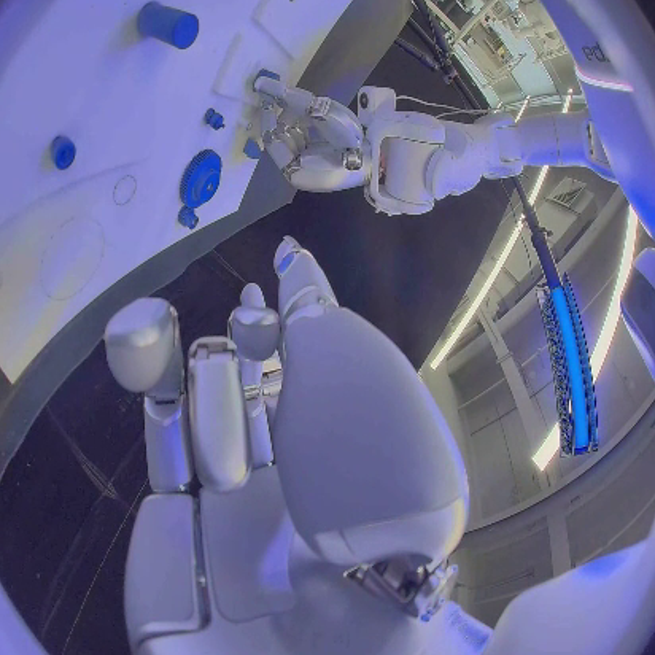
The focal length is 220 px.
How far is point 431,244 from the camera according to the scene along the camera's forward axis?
1122 mm

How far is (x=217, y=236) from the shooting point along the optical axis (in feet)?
1.199

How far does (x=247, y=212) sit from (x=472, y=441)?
10.966 feet

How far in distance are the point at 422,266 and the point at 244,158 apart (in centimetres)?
110.4

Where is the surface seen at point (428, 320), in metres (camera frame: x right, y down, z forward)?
(0.621, -0.037, 1.248)

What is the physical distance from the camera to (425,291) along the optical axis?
119.6cm

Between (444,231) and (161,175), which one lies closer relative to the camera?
(161,175)

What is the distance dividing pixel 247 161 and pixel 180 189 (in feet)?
0.481

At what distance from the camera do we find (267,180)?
42.9cm

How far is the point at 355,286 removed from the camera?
1157 millimetres

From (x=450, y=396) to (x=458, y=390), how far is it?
0.678 feet

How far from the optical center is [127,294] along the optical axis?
0.625ft

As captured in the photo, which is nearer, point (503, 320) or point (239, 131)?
point (239, 131)

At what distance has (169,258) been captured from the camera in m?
0.246

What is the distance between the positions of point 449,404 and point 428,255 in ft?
7.171

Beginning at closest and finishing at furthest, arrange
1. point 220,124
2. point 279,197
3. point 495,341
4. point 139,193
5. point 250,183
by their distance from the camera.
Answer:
point 139,193
point 220,124
point 250,183
point 279,197
point 495,341

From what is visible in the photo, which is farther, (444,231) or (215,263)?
(444,231)

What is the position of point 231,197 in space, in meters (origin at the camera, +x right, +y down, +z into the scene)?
(-0.163, -0.181, 0.323)

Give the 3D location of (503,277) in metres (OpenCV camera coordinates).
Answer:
(2.765, -0.635, 2.726)

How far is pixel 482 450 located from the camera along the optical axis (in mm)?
2283

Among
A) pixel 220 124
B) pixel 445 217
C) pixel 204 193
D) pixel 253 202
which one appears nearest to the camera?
pixel 220 124

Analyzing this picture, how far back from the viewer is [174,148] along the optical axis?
14.2cm

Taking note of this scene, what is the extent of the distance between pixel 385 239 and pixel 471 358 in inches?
102.08
